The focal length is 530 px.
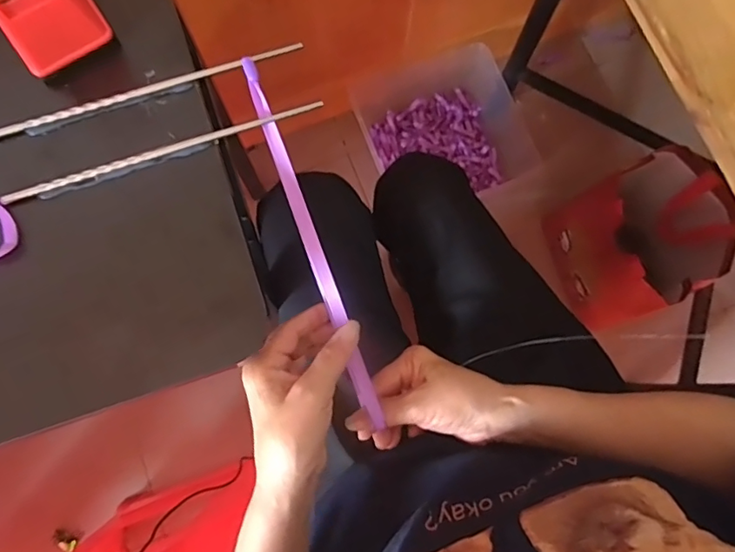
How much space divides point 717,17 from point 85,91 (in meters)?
0.480

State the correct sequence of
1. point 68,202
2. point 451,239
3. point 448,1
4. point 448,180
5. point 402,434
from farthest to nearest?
point 448,1
point 448,180
point 451,239
point 402,434
point 68,202

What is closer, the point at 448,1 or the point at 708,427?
the point at 708,427

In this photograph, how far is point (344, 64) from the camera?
1.044 metres

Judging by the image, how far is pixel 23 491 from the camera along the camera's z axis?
1105mm

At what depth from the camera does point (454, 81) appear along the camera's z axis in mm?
1180

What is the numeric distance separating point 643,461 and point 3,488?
1.249m

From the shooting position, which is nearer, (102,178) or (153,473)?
(102,178)

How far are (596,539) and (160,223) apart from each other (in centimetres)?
31.9

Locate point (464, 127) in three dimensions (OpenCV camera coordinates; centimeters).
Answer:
(21.1, -32.5, 115.9)

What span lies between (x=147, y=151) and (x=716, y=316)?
1.221 metres

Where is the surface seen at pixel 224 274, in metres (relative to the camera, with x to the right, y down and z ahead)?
(-0.092, -0.001, 0.340)

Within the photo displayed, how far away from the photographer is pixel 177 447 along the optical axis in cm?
109.7

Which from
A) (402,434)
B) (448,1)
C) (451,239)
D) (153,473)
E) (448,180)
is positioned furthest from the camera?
(153,473)

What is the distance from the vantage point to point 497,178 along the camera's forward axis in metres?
1.158

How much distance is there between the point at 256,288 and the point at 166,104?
0.482 feet

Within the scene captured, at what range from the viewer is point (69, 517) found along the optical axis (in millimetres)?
1108

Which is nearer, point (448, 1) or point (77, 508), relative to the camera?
point (448, 1)

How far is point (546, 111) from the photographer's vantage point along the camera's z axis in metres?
1.153

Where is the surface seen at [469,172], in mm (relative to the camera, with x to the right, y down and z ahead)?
(217, -220, 1131)

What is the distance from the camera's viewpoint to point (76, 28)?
0.346 meters

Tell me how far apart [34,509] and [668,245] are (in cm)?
137.2

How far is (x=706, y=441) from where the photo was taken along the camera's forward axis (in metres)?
0.363
